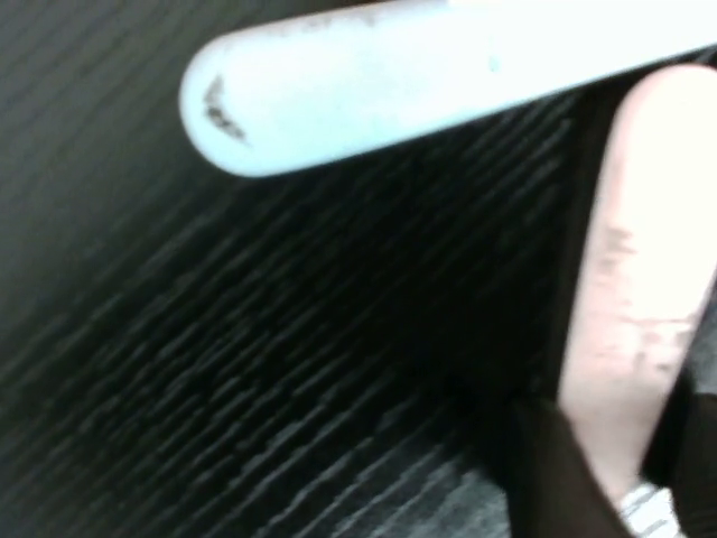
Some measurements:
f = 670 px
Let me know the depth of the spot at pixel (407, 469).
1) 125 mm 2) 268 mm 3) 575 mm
1) 125 mm
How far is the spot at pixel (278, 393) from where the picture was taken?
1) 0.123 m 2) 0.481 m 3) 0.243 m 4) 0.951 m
1) 0.123 m
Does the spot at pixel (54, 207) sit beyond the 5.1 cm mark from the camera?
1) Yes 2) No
1) Yes
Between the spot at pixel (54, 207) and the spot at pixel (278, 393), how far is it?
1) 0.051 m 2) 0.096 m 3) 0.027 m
1) 0.051 m
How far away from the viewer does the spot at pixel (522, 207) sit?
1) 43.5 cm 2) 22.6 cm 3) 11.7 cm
3) 11.7 cm
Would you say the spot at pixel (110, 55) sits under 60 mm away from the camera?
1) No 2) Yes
1) No
